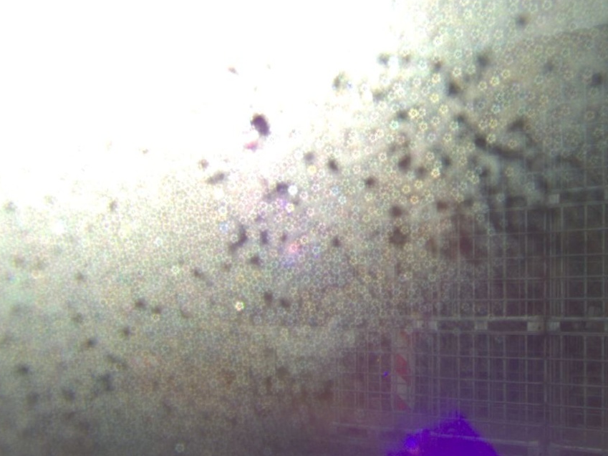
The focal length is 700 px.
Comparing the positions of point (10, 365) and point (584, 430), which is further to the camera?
point (10, 365)

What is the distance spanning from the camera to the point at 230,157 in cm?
1739

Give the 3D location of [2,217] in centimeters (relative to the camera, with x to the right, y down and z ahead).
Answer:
(-1117, -31, 2686)

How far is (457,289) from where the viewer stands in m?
7.87

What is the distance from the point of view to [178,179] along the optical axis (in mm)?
19764

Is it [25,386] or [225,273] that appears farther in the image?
[225,273]

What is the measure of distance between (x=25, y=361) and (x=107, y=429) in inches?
183

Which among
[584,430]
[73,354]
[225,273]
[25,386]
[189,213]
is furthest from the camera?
[189,213]

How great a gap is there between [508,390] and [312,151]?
10.6m

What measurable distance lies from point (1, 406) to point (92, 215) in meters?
15.8

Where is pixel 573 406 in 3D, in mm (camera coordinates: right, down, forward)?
(2875, 1819, 7227)

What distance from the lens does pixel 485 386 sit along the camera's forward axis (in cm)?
785

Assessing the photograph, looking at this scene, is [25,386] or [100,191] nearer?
[25,386]

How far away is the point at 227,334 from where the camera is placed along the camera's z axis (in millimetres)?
12856

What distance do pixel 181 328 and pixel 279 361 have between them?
2751 millimetres

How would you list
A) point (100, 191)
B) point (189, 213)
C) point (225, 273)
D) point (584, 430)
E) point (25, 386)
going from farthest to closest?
point (189, 213), point (100, 191), point (225, 273), point (25, 386), point (584, 430)

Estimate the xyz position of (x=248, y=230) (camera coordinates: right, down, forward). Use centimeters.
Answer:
(-204, 13, 2623)

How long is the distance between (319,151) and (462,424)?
7.45 m

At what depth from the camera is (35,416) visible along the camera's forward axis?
9386 mm

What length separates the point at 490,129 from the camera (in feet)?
22.5

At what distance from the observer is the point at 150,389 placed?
12.2m

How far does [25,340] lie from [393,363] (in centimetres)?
755

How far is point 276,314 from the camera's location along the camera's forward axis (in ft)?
43.6
